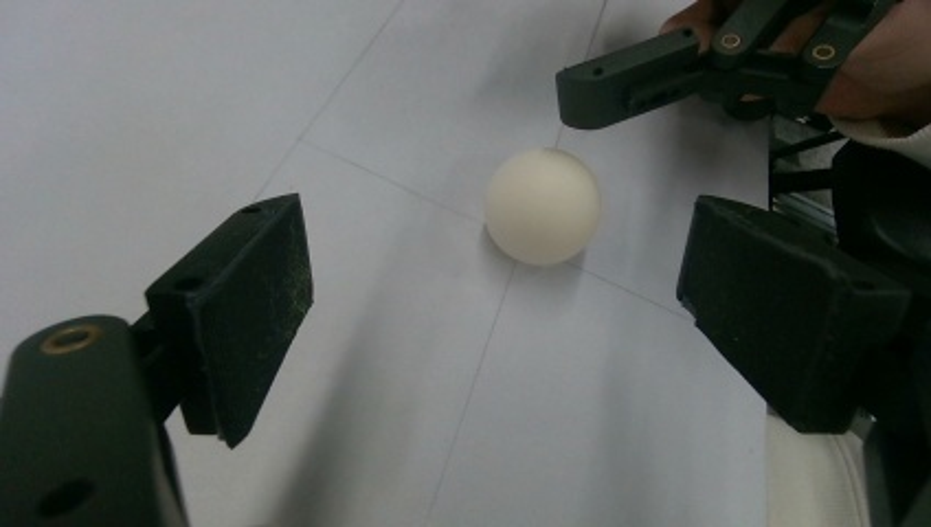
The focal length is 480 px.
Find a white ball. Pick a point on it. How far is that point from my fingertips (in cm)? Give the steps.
Where the fingertips would meet: at (486, 242), depth ≈ 10.8 cm
White ball: at (541, 200), depth ≈ 15.1 cm
Forward = object depth − fingertip depth = 15.1 − 10.8 = 4.3 cm
Right of the fingertips ≈ 1.9 cm
Down from the fingertips ≈ -1.5 cm
Distance = √(forward² + right² + down²) = √(4.3² + 1.9² + (-1.5)²) = 4.9 cm
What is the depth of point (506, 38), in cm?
23.8
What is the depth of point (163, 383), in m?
0.067
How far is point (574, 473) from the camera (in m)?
0.149
